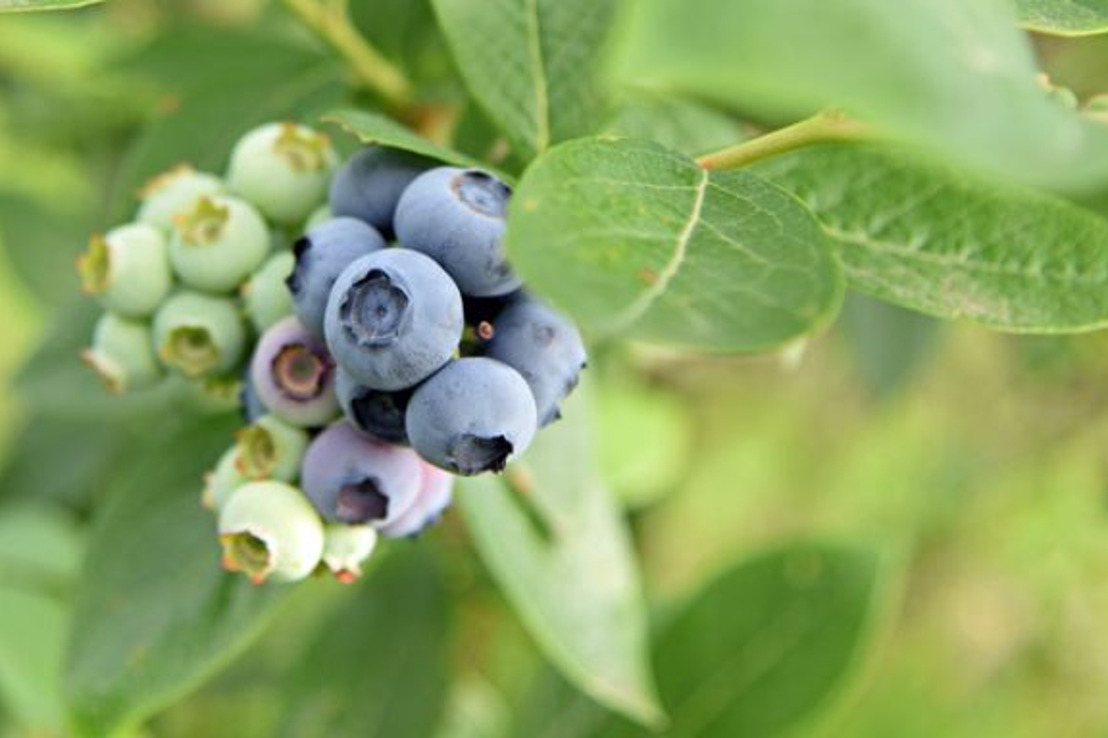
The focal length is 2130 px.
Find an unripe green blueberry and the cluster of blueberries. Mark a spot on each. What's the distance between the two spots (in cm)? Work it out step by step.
Unripe green blueberry: at (218, 243), depth ≈ 26.4 cm
Cluster of blueberries: at (333, 339), depth ≈ 22.8 cm
Offset across the image ≈ 2.0 cm
Depth offset = 26.4 - 22.8 = 3.6 cm
Straight-line distance = √(offset across the image² + depth offset²) = √(2.0² + 3.6²) = 4.1 cm
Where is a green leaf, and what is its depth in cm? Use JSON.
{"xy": [849, 22], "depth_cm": 16.9}
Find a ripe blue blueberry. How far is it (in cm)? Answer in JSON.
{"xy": [393, 319], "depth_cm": 22.4}
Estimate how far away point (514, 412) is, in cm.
22.7
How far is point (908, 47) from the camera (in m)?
0.17
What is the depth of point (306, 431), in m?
0.25
